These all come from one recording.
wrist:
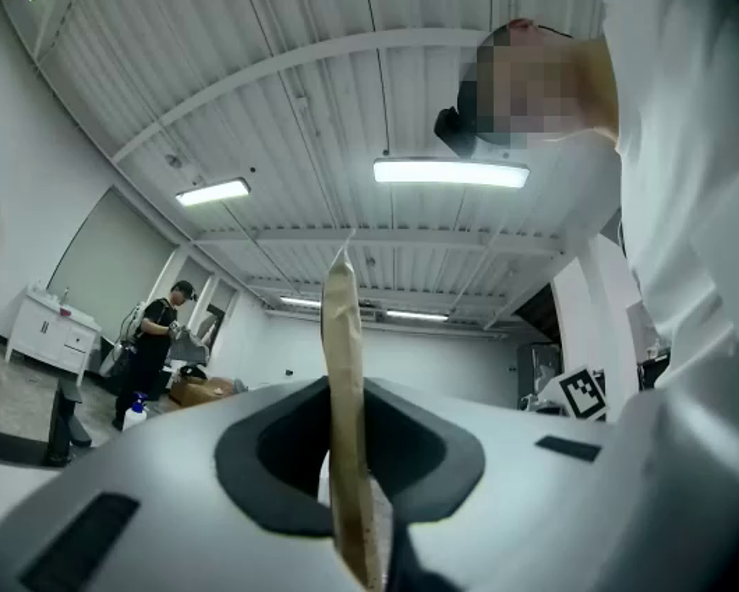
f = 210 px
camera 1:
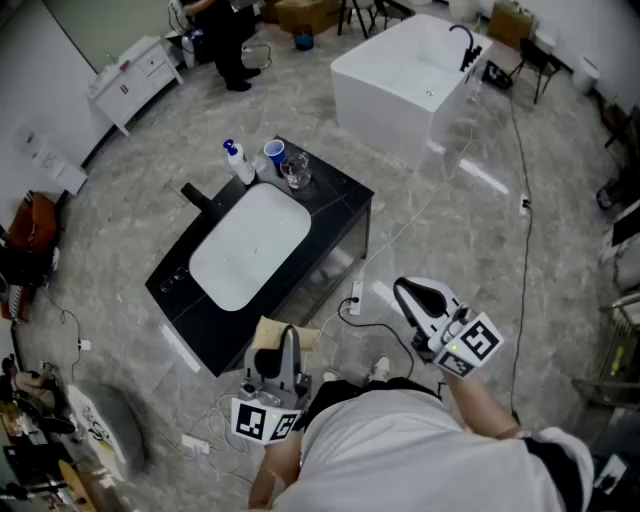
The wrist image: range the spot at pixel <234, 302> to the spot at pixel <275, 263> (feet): 5
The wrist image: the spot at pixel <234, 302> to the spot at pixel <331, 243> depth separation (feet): 5
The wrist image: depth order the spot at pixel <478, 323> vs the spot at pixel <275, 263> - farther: spot at pixel <478, 323>
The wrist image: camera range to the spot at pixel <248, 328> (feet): 15
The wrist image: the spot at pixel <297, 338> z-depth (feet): 17
